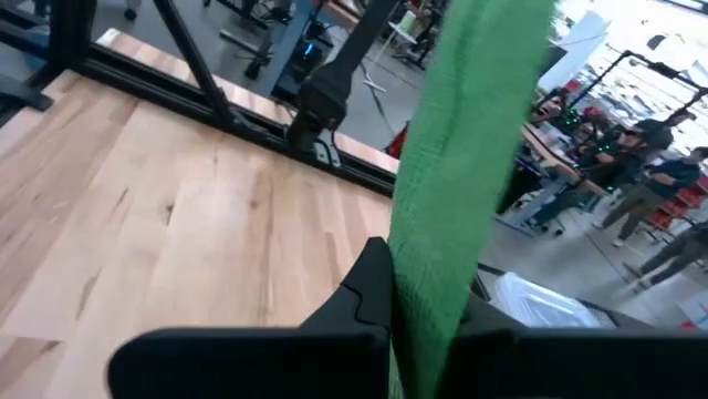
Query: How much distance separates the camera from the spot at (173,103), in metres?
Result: 0.572 metres
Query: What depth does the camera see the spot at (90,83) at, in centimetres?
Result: 51.6 centimetres
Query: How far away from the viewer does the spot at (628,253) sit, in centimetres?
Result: 421.7 centimetres
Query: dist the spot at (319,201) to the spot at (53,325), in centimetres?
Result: 39.4 centimetres
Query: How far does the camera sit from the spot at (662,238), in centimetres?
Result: 405.8 centimetres
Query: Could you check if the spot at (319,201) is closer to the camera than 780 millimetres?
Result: yes
